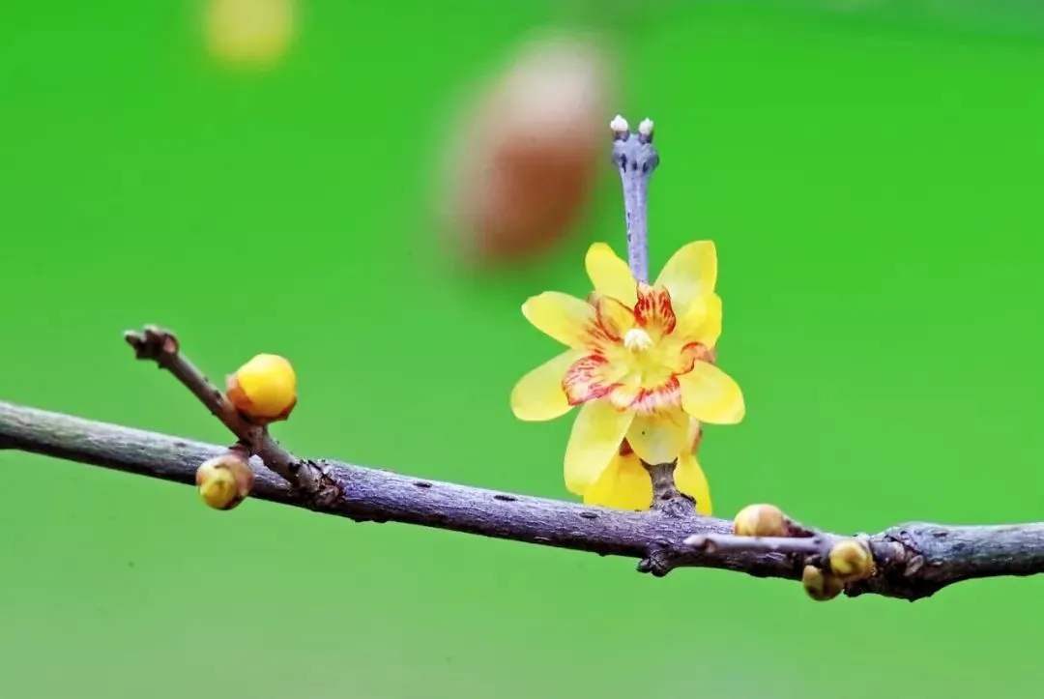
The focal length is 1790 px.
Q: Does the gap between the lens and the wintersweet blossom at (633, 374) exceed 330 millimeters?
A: No.
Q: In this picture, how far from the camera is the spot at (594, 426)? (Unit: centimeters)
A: I'd estimate 18 centimeters.
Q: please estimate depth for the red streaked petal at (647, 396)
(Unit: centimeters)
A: The camera is 18 centimeters from the red streaked petal at (647, 396).
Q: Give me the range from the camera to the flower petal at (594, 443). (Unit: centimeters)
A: Depth: 18 centimeters.
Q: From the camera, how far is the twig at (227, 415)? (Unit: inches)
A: 6 inches, roughly.
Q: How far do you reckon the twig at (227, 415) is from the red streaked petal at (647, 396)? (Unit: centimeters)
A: It's about 4 centimeters.
